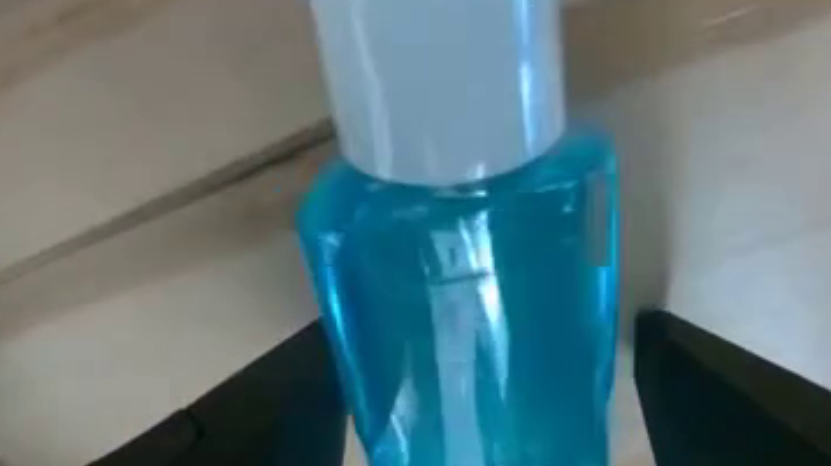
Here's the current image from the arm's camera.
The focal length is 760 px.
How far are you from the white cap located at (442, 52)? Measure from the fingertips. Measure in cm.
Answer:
5.4 cm
